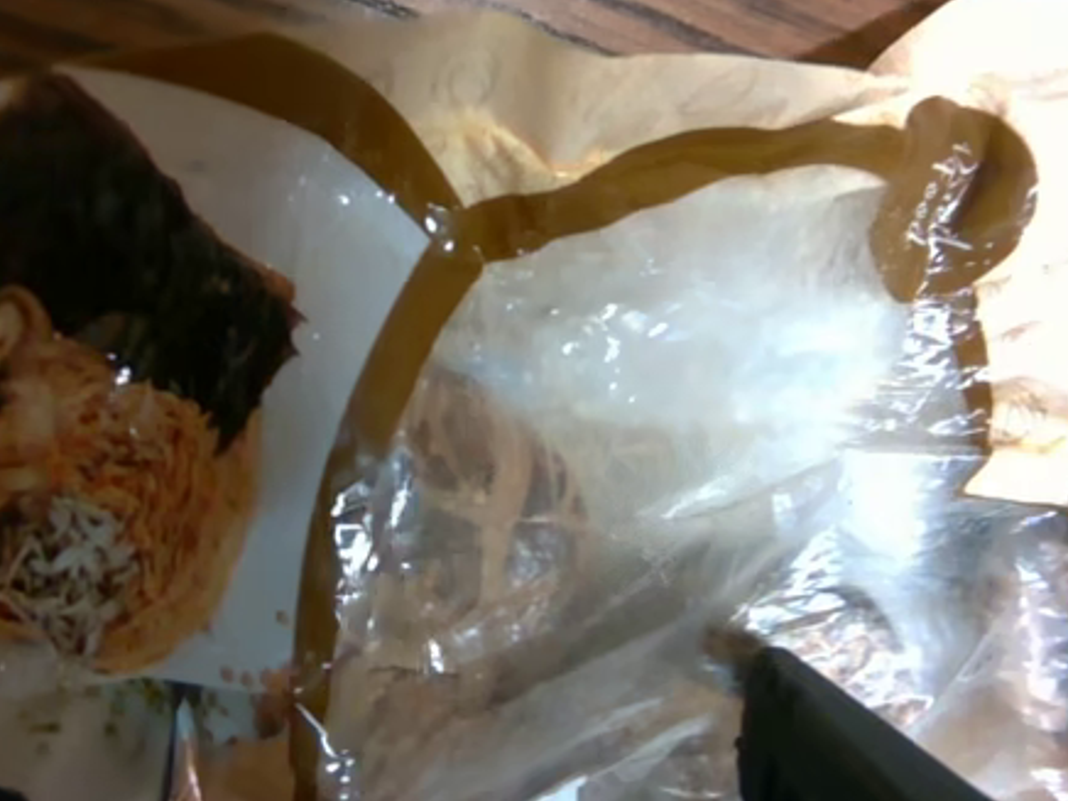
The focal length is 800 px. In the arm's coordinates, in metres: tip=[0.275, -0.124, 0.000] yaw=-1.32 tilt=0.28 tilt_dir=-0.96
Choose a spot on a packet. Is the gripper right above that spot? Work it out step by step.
Packet: at (591, 385)
Spot straight below the gripper: (437, 692)
Gap right in the picture ≈ 0.018 m
Gap up in the picture ≈ 0.037 m
Picture right, in the arm's axes = (cos(yaw), sin(yaw)) = (cos(-1.32), sin(-1.32)) = (0.248, -0.969)
Picture up, in the arm's axes = (-sin(yaw), cos(yaw)) = (0.969, 0.248)
Move = gap right × picture right + gap up × picture up = 0.018 × (0.248, -0.969) + 0.037 × (0.969, 0.248) = (0.040, -0.008) m
New position = tip + move = (0.275, -0.124) + (0.040, -0.008) = (0.315, -0.132) m
Distance to move = √(0.040² + (-0.008)²) = 0.041 m
Lined up (within 0.02 m)? 0.041 ≥ 0.02, so no
